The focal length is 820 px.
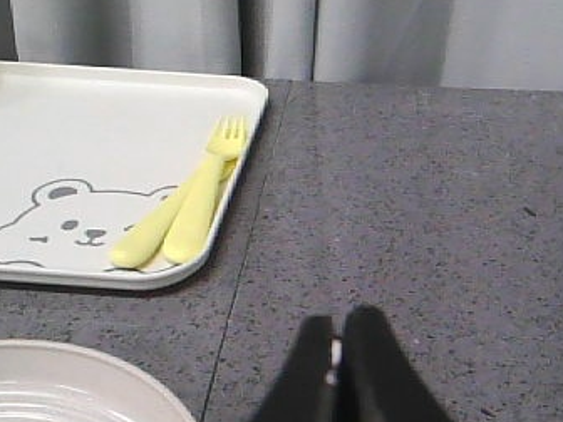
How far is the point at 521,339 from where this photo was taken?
0.410 metres

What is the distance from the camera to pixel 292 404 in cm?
8.9

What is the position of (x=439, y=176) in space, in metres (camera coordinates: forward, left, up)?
(0.547, -0.106, 0.023)

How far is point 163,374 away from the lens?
1.293 feet

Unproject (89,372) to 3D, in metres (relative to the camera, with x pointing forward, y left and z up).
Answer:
(0.363, 0.081, -0.068)

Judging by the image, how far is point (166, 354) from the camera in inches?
15.93

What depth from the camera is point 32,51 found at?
70.9 centimetres

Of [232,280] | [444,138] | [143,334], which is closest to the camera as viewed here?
[143,334]

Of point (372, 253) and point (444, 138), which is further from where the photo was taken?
point (444, 138)

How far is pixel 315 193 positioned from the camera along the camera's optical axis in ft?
1.737

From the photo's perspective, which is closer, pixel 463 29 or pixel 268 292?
pixel 268 292

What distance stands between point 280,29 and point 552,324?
0.352 metres

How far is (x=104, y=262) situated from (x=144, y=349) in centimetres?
7.1

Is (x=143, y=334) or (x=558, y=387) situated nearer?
(x=558, y=387)

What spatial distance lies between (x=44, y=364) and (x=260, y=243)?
150 mm

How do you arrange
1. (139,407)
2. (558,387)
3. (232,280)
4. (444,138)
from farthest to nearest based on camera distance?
(444,138) → (232,280) → (558,387) → (139,407)

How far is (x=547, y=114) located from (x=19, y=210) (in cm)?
39.1

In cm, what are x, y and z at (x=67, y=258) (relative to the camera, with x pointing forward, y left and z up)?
(46.4, 11.6, -2.5)

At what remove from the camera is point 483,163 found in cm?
56.2

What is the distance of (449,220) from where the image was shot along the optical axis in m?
0.503

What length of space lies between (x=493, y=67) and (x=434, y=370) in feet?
1.204

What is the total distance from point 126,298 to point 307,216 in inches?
4.83

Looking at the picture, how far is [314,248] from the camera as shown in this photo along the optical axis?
0.477 metres
